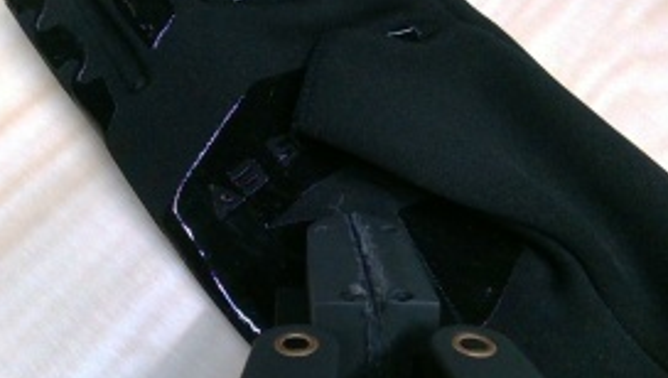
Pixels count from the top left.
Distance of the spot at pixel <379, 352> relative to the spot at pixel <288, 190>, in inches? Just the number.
1.5
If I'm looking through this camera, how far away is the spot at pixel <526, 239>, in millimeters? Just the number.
102
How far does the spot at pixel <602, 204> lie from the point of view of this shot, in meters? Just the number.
0.107
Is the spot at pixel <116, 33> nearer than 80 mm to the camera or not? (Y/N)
N.
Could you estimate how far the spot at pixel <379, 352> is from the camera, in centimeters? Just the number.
7.7
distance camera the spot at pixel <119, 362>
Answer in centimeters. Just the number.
10.2
